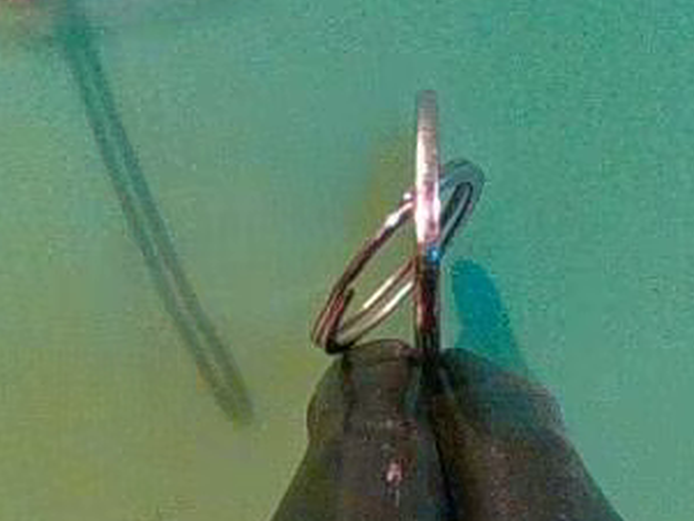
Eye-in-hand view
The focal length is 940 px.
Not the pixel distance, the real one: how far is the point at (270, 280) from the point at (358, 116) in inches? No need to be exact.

1 in

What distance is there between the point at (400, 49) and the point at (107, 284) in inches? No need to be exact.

2 in

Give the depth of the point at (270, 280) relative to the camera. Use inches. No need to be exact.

5 in

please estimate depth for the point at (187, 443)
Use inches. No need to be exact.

5 in

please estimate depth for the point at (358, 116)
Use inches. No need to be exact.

4 in

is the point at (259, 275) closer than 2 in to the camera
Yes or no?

no

